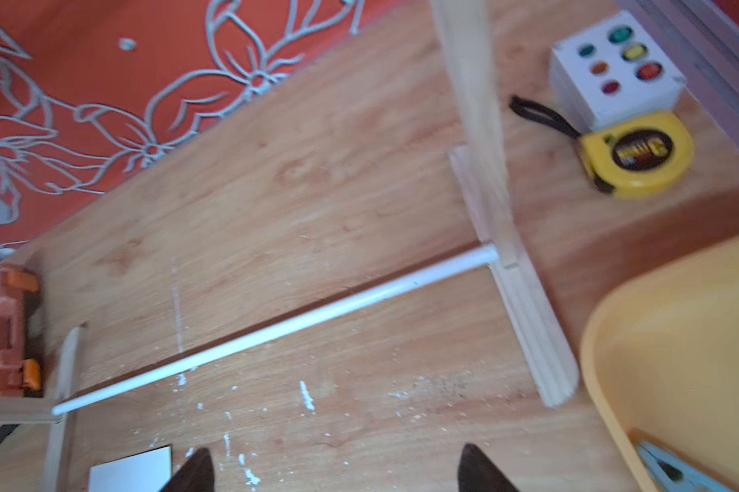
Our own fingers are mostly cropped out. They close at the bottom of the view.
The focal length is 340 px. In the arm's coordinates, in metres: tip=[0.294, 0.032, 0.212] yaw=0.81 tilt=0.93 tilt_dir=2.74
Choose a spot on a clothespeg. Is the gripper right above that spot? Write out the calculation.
Clothespeg: pixel (690, 490)
Spot straight below the gripper: (449, 436)
Error right in the image ~ 0.132 m
Error up in the image ~ -0.021 m
Image right, in the arm's axes = (cos(yaw), sin(yaw)) = (cos(0.81), sin(0.81)) = (0.689, 0.724)
Image up, in the arm's axes = (-sin(yaw), cos(yaw)) = (-0.724, 0.689)
Move = error right * image right + error up * image up = 0.132 * (0.689, 0.724) + (-0.021) * (-0.724, 0.689) = (0.106, 0.081) m
Goal = tip + move = (0.294, 0.032) + (0.106, 0.081) = (0.400, 0.113) m
Length of the move = sqrt(0.106**2 + 0.081**2) = 0.133 m
Lined up (within 0.02 m)? 0.133 >= 0.02, so no
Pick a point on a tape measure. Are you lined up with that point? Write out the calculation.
Tape measure: pixel (632, 153)
Spot straight below the gripper: (449, 436)
Error right in the image ~ 0.154 m
Error up in the image ~ 0.182 m
Image right, in the arm's axes = (cos(yaw), sin(yaw)) = (cos(0.81), sin(0.81)) = (0.689, 0.724)
Image up, in the arm's axes = (-sin(yaw), cos(yaw)) = (-0.724, 0.689)
Move = error right * image right + error up * image up = 0.154 * (0.689, 0.724) + 0.182 * (-0.724, 0.689) = (-0.026, 0.237) m
Goal = tip + move = (0.294, 0.032) + (-0.026, 0.237) = (0.268, 0.269) m
Length of the move = sqrt((-0.026)**2 + 0.237**2) = 0.238 m
Lined up (within 0.02 m)? 0.238 >= 0.02, so no
